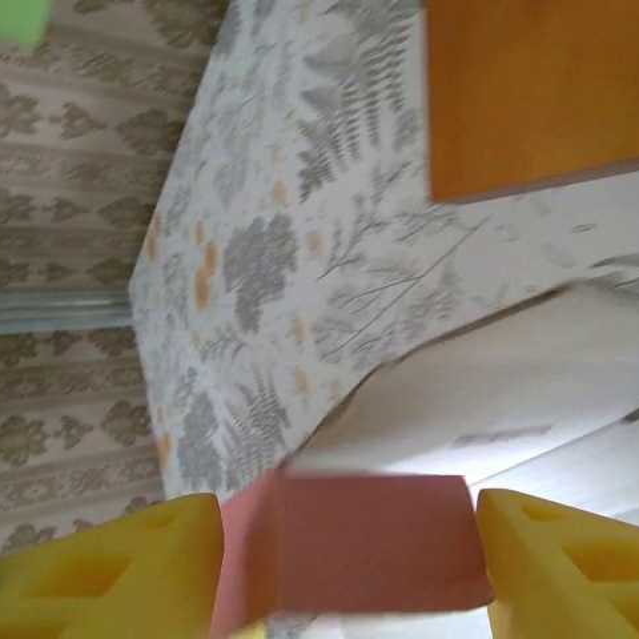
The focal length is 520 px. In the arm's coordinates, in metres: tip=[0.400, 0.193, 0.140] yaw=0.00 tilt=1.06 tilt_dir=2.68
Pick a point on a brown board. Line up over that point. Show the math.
Brown board: pixel (579, 95)
Spot straight below the gripper: (348, 517)
Gap right in the image ~ -0.021 m, ignoring height (the point only appears right of the landing spot because of the viewpoint)
Gap up in the image ~ 0.102 m
Image right, in the arm's axes = (cos(yaw), sin(yaw)) = (cos(0.00), sin(0.00)) = (1.000, 0.000)
Image up, in the arm's axes = (-sin(yaw), cos(yaw)) = (0.000, 1.000)
Move = gap right * image right + gap up * image up = -0.021 * (1.000, 0.000) + 0.102 * (0.000, 1.000) = (-0.021, 0.102) m
New position = tip + move = (0.400, 0.193) + (-0.021, 0.102) = (0.379, 0.295) m
Distance to move = sqrt((-0.021)**2 + 0.102**2) = 0.104 m
Already lined up (within 0.02 m)? 0.104 >= 0.02, so no
